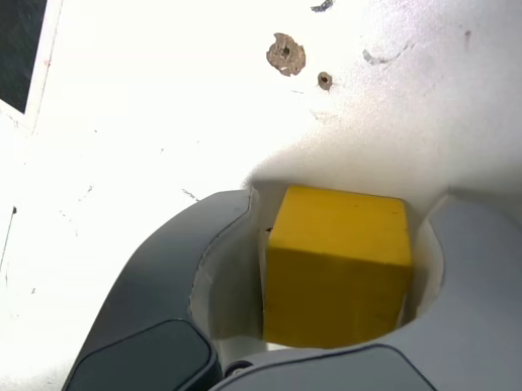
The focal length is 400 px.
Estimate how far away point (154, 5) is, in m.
0.123
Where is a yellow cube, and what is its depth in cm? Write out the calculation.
Pixel: (337, 269)
Opposite edges: (265, 264), (412, 274)
Size in the image = √((412 − 265)² + (274 − 264)²) = 147 px
Physical size ≈ 4.1 cm
Distance from the camera = focal length × physical size ÷ size in the image = 400 × 4.1 ÷ 147 = 11.2 cm
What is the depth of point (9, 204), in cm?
18.6
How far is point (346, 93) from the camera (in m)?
0.123
